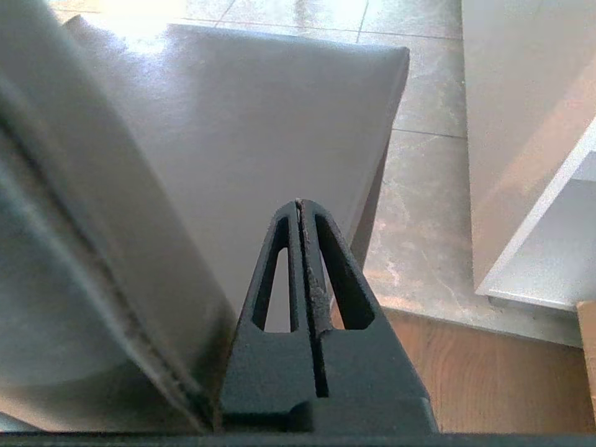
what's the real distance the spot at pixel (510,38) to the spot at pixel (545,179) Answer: 438 millimeters
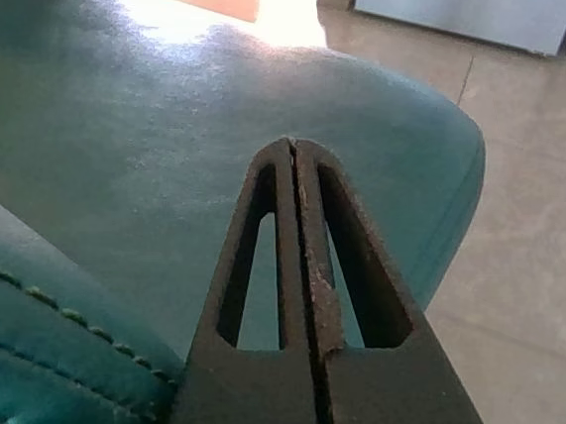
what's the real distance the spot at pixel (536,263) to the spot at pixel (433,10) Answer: 983 millimeters
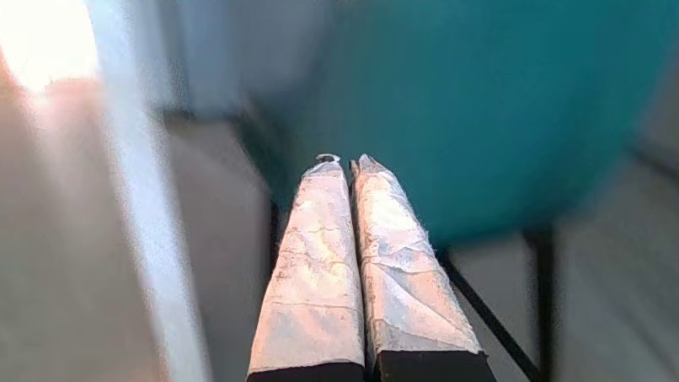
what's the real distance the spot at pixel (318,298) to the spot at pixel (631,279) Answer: 1492 millimeters
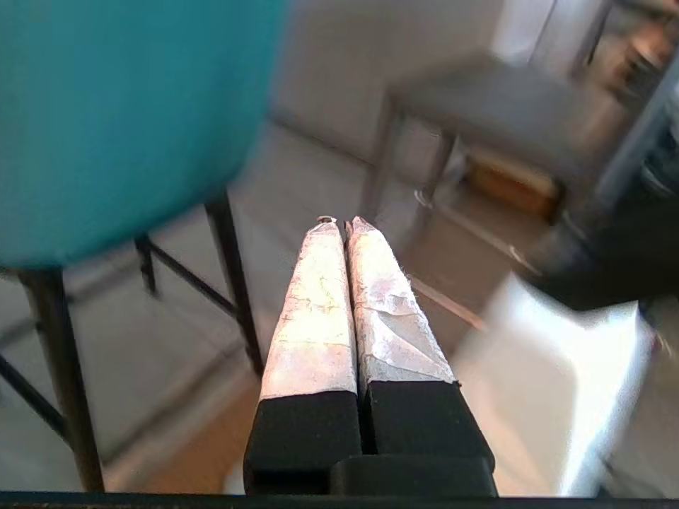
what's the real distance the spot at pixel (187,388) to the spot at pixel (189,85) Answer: 744 millimeters
